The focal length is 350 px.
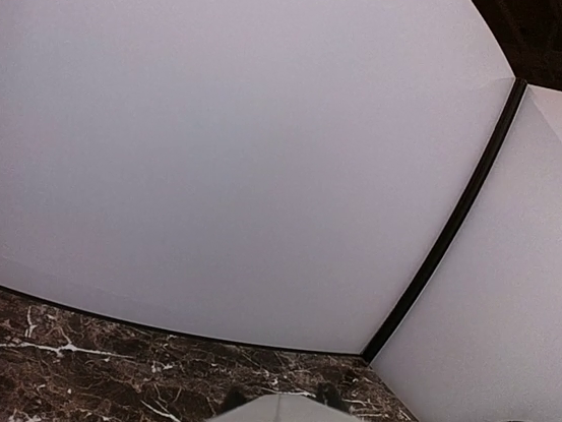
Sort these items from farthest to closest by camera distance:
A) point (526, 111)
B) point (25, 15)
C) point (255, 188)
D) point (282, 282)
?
point (526, 111), point (282, 282), point (255, 188), point (25, 15)

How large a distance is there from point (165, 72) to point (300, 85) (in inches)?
8.79

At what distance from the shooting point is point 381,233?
0.79 metres

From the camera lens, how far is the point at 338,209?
70.0cm

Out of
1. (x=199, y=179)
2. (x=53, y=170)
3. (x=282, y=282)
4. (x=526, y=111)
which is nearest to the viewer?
(x=53, y=170)

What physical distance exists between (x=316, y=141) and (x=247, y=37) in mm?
222

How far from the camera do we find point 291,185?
0.63 meters

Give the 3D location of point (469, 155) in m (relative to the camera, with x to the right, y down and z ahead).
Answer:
(0.506, -0.151, 0.838)

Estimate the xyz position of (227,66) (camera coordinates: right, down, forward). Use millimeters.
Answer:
(-81, -219, 494)

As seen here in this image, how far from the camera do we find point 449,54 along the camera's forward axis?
676 mm

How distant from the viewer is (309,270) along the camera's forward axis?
0.73 metres

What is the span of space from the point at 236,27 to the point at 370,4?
0.26m

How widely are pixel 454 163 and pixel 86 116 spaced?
82.4 centimetres

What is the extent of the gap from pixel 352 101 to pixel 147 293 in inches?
19.96

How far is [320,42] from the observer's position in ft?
1.78

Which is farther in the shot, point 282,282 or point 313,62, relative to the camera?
point 282,282

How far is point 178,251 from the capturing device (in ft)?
1.89

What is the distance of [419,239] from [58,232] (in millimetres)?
818

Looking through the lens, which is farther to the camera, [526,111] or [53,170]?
[526,111]

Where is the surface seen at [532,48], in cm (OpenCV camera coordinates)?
(199.2, -128.8, 205.9)

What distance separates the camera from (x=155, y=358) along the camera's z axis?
1.679 ft

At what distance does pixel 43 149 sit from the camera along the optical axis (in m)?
0.42

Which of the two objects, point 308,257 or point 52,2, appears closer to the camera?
point 52,2
